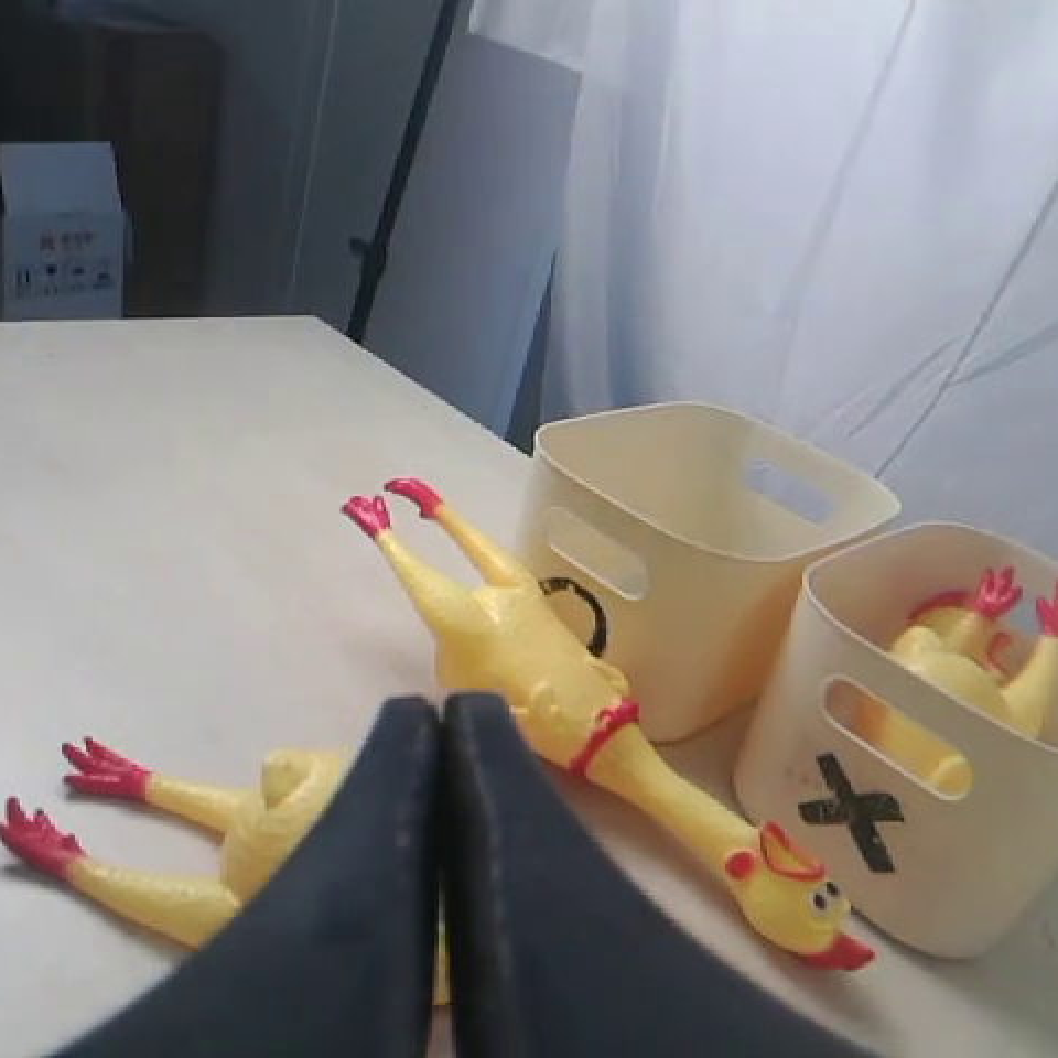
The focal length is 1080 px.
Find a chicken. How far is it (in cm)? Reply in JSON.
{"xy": [501, 640], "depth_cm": 60.3}
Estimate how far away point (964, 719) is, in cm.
50.2
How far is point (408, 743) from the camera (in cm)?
10.2
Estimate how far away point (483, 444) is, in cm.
102.5
